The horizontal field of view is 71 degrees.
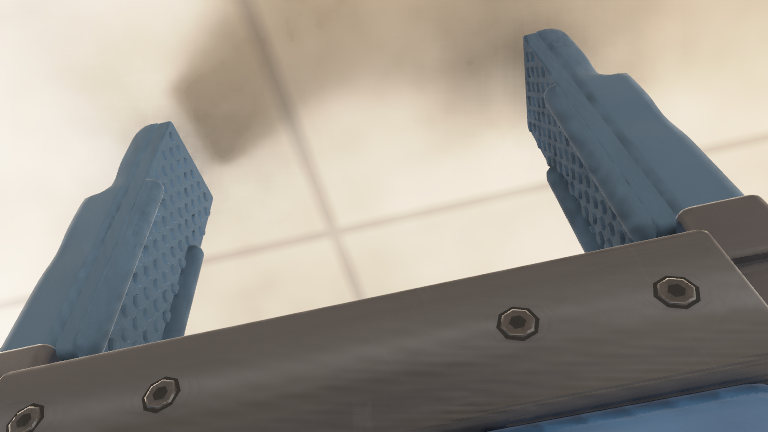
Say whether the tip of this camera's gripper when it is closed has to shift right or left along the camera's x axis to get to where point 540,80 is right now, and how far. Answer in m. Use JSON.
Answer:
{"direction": "right", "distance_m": 0.046}

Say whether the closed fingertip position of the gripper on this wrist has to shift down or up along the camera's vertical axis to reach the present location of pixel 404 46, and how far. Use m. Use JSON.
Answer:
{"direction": "up", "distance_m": 0.021}

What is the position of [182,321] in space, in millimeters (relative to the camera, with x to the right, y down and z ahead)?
(-45, 24, 122)

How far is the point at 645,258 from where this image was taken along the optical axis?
6.5 centimetres

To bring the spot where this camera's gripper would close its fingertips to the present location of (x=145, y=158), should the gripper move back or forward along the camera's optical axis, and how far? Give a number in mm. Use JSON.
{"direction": "back", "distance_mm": 19}

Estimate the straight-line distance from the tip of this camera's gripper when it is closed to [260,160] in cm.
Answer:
3.8

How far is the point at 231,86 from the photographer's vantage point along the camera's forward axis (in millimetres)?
155

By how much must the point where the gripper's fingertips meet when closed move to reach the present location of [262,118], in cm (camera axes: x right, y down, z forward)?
(-2.8, -0.3, 1.1)

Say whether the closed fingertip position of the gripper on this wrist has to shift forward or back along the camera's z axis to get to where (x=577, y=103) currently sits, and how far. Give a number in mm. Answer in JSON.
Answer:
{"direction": "back", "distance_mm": 41}

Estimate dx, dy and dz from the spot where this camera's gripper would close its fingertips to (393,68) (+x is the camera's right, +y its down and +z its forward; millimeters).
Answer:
(11, -16, 4)

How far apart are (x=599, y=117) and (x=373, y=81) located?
0.235 ft

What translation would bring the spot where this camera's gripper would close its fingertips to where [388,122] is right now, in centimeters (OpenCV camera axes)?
(0.9, -0.3, 1.5)

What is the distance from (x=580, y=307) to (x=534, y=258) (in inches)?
6.02

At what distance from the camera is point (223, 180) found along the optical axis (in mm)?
175

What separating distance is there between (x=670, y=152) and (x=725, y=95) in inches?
3.96

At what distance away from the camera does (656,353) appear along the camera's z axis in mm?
56

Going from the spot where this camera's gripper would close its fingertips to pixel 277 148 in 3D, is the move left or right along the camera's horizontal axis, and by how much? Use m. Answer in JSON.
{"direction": "left", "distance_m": 0.025}

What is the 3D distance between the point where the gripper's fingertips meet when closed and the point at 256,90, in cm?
3.1

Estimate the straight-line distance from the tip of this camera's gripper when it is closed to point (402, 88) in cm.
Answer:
1.9

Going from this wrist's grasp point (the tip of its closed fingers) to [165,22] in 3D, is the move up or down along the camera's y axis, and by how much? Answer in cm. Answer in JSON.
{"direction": "up", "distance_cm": 2.5}
